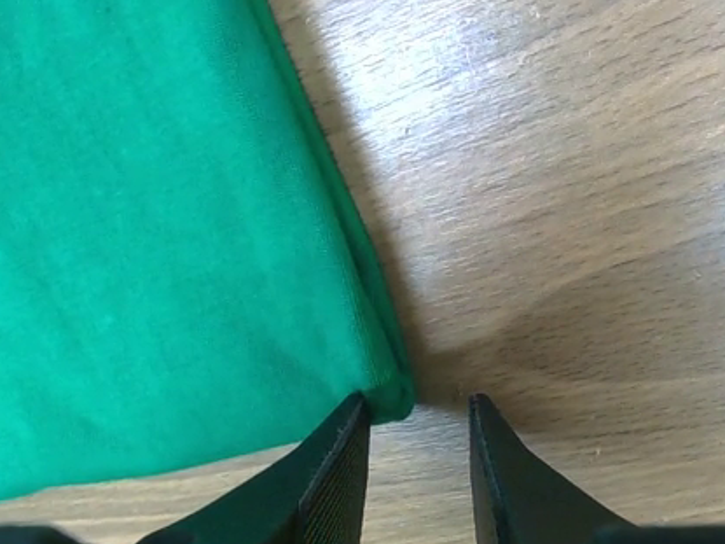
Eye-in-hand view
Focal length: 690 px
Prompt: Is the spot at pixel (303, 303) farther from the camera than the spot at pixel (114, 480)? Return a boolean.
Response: false

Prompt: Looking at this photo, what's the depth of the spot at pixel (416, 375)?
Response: Looks like 15.2 cm.

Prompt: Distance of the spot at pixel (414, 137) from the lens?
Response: 13.6 cm.

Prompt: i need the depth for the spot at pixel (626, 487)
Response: The depth is 14.1 cm.

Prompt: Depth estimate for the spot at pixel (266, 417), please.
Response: The spot at pixel (266, 417) sits about 16.3 cm away.

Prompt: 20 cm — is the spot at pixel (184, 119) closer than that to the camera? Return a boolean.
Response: true

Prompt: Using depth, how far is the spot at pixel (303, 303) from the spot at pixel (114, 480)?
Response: Around 9.4 cm.

